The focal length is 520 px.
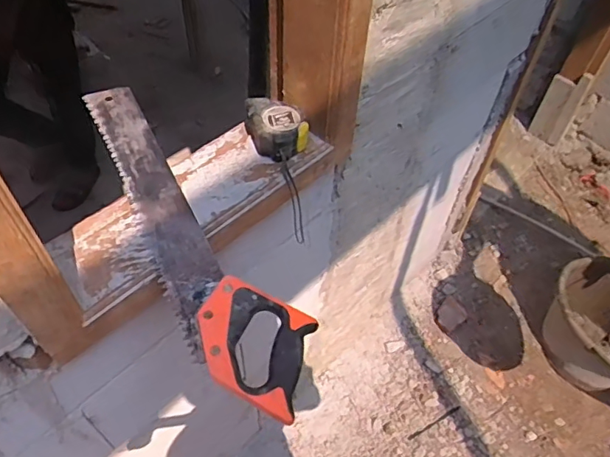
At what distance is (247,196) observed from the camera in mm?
677

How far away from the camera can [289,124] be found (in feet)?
2.28

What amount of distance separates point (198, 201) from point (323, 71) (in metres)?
0.23

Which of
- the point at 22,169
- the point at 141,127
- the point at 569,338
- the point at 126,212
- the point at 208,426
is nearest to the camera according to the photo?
the point at 126,212

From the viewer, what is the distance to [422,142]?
3.376ft

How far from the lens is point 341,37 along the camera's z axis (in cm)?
61.1

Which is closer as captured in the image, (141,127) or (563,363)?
(141,127)

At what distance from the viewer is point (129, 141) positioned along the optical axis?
71.9 cm

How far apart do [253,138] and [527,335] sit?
1208 millimetres

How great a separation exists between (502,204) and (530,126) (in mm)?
599

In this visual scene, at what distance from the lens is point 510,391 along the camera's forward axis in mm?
1445

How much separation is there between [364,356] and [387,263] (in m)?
0.34

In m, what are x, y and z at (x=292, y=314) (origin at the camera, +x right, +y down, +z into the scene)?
(-0.014, 0.094, 0.566)

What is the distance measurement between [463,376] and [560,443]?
285mm

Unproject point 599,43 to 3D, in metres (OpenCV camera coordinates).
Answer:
(1.167, -0.736, 2.059)

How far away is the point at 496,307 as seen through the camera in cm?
164.4

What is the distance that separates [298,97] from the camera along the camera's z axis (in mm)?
715

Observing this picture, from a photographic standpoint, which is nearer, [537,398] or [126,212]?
[126,212]

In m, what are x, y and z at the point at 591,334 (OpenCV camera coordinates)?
(0.683, 0.253, 1.240)

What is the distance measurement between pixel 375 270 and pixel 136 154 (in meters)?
0.76

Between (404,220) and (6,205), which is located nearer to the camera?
(6,205)

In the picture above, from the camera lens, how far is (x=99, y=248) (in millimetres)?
615

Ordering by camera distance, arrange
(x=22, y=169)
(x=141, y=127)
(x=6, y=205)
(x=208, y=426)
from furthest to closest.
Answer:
1. (x=22, y=169)
2. (x=208, y=426)
3. (x=141, y=127)
4. (x=6, y=205)
